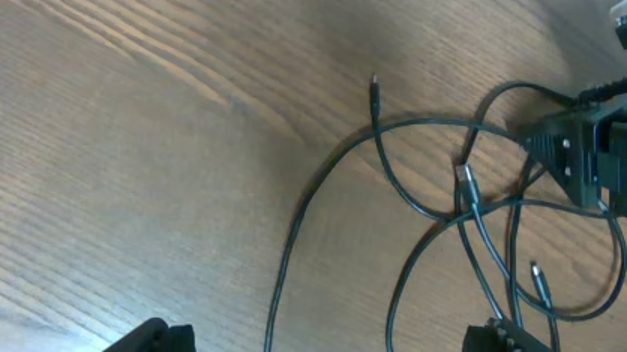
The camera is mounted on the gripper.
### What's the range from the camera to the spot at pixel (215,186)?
34.7cm from the camera.

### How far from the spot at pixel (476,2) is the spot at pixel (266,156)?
It's about 23.2cm.

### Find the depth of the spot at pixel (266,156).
Maybe 35.9cm.

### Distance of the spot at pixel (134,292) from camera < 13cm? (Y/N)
N

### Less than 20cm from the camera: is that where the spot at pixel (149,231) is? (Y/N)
N

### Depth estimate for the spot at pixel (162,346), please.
Estimated at 9.5cm.

